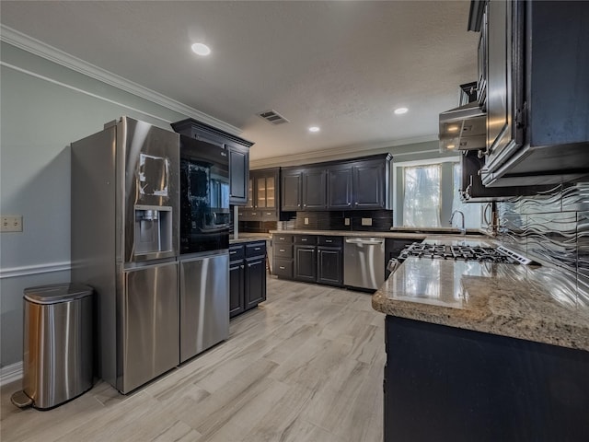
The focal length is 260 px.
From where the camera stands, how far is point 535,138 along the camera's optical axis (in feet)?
2.18

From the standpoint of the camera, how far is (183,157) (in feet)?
7.03

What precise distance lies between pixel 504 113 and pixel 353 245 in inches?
139

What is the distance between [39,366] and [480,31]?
3338 millimetres

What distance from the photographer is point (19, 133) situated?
1975 mm

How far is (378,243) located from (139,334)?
3.34m

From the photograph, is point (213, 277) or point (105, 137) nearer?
point (105, 137)

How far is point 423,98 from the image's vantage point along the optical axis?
2879mm

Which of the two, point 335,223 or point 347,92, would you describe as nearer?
point 347,92

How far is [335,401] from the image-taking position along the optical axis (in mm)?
1749

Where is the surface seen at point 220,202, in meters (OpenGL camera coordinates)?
(-0.72, 0.18, -2.52)

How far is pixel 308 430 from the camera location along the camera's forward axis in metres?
1.51

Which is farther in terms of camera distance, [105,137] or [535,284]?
[105,137]

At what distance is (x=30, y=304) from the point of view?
172 centimetres

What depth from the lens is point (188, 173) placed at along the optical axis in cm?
218

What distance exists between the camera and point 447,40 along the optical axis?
196cm

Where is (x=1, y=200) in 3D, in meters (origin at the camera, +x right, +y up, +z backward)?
(-2.14, 0.15, -1.90)

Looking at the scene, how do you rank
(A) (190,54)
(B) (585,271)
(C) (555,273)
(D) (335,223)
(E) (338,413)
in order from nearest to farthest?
1. (B) (585,271)
2. (C) (555,273)
3. (E) (338,413)
4. (A) (190,54)
5. (D) (335,223)

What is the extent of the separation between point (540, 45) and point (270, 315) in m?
3.19

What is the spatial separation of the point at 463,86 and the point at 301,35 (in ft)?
4.86

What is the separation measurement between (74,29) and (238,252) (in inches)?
92.8

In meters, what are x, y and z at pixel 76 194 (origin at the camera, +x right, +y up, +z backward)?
(-1.81, 0.22, -2.17)

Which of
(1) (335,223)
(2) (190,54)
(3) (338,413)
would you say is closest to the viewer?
(3) (338,413)
